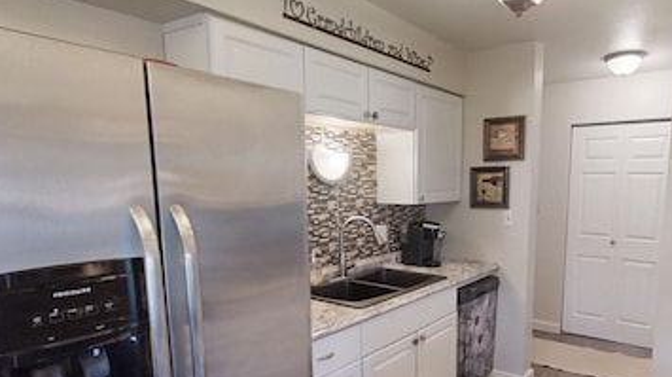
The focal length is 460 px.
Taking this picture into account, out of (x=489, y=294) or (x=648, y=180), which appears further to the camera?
(x=648, y=180)

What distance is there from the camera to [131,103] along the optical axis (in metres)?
1.17

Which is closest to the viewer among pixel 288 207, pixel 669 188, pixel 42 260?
pixel 42 260

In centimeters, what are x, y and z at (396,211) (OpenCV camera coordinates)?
(45, 17, 325)

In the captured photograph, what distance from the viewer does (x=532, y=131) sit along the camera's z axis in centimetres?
301

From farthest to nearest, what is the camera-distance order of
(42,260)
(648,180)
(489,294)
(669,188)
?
(648,180), (489,294), (669,188), (42,260)

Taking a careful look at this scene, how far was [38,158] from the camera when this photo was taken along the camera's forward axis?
1043 mm

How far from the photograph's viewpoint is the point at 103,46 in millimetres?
1908

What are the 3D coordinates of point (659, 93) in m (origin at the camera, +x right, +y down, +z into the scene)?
(2.75, -0.81, 3.61)

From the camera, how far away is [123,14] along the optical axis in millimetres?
1969

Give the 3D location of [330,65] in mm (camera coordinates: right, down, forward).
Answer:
(2, -571, 2321)

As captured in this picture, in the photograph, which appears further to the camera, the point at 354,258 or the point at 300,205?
the point at 354,258

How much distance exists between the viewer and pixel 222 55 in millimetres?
1916

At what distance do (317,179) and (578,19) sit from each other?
175cm

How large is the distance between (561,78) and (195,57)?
11.0 feet

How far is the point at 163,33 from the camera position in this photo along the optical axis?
2.06 metres

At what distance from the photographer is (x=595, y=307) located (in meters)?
3.94

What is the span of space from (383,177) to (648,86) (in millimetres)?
2549

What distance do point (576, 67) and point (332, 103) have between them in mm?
2434

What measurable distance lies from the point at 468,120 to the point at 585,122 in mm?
1493

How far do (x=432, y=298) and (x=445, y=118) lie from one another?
1.31 m

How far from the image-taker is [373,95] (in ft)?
8.47

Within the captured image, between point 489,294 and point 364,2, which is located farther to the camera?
point 489,294
